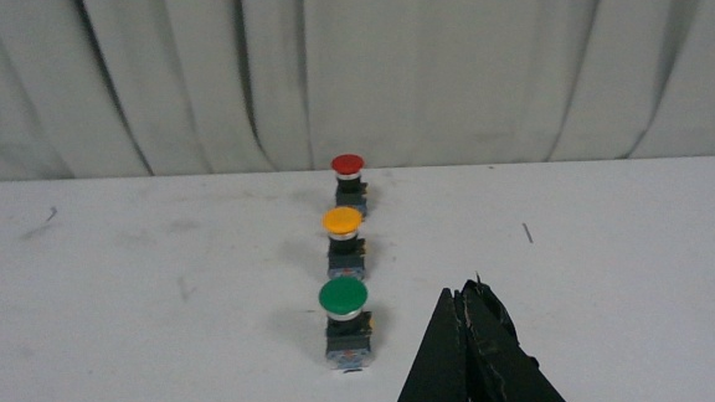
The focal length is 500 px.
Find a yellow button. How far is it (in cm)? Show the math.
Location: (340, 221)
Edges: (323, 220), (361, 220)
Apparent size = 361 - 323 = 38 px
True size ~ 3.6 cm
Distance from the camera = focal length * true size / apparent size = 500 * 3.6 / 38 = 47.4 cm
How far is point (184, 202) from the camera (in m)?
0.643
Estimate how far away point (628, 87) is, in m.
0.627
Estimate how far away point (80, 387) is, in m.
0.410
